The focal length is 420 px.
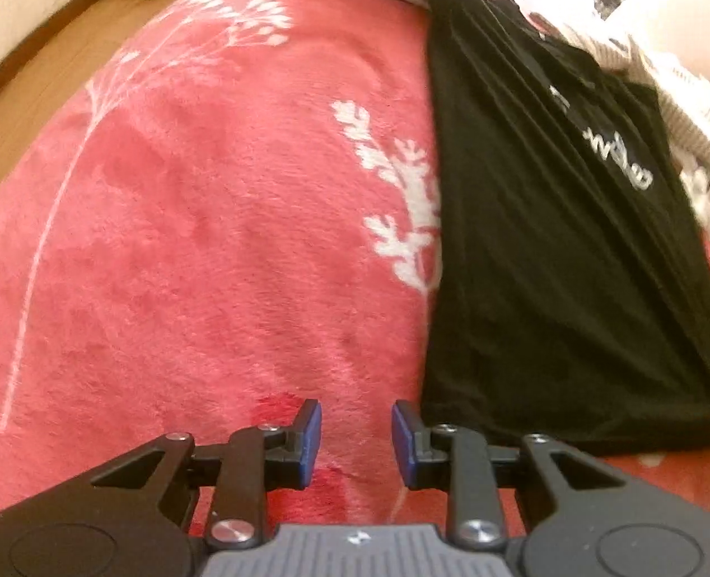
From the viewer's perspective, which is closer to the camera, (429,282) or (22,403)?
(22,403)

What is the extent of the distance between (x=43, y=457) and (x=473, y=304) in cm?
22.6

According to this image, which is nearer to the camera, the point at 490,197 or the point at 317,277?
the point at 317,277

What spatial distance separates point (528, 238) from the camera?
0.865ft

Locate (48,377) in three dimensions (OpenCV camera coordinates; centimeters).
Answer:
(-12.7, 3.5, 13.6)

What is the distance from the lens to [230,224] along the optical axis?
193 mm

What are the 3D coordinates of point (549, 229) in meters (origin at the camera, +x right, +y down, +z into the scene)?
(0.139, -0.044, 0.276)

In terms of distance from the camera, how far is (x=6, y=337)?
135 mm

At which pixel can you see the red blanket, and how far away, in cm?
[197, 243], 18.3 cm

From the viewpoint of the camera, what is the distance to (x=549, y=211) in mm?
286

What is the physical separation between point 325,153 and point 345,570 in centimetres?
21.9

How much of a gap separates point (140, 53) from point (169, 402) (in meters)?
0.238

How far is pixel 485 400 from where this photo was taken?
0.208 metres

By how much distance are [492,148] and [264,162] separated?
0.170 m

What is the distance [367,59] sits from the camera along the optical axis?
291mm

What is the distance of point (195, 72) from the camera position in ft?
0.746

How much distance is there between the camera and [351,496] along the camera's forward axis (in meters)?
0.165

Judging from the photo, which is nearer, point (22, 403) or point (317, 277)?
point (22, 403)
